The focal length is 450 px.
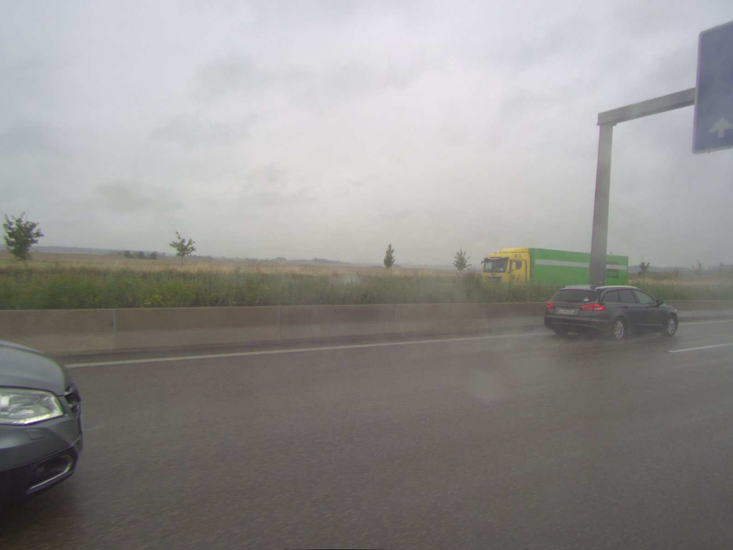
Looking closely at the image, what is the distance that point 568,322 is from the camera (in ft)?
37.5

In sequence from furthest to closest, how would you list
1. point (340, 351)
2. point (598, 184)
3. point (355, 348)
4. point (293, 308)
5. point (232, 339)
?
point (598, 184), point (293, 308), point (232, 339), point (355, 348), point (340, 351)

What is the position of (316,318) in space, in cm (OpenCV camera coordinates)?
(-126, 106, 1128)

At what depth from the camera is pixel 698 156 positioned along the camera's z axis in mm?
16257

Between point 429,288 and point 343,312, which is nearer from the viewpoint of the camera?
point 343,312

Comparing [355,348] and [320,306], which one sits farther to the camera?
[320,306]

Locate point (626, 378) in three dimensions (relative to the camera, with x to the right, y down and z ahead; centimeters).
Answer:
(400, 154, 715)

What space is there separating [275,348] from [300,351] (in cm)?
74

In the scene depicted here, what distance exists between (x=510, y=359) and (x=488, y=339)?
168 centimetres

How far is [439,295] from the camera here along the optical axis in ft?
45.4

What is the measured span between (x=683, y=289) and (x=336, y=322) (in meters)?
20.1

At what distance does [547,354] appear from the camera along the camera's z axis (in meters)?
11.2

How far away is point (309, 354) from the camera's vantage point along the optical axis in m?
8.14

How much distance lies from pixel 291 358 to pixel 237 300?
12.2ft

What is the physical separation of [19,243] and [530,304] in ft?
102

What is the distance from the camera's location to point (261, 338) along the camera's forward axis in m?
10.2

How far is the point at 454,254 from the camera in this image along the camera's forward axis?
164 feet

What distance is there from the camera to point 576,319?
37.0 feet

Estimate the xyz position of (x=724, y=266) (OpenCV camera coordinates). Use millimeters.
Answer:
(12265, -256, 16135)

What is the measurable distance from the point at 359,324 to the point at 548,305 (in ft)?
15.4

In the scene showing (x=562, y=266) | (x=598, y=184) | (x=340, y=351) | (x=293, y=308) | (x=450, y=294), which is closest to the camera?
(x=340, y=351)

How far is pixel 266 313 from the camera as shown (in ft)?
34.7

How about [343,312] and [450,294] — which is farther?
[450,294]
